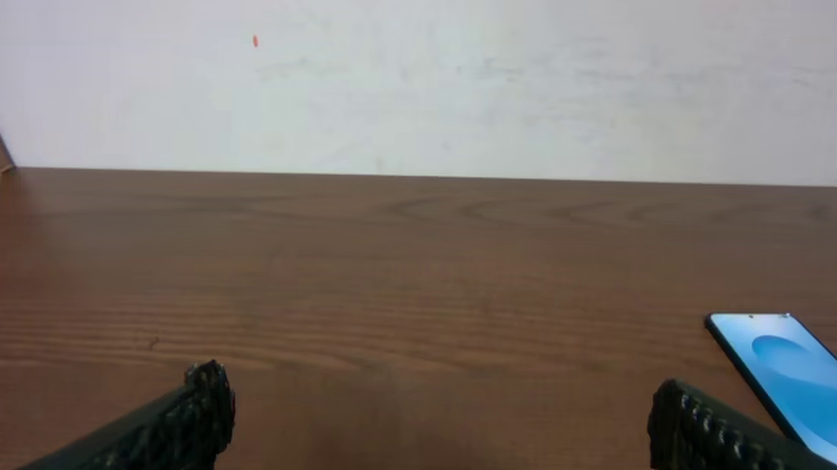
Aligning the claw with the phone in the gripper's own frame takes 25.1 cm to the right and 14.9 cm down.
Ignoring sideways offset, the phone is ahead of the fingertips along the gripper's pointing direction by 14.6 cm.
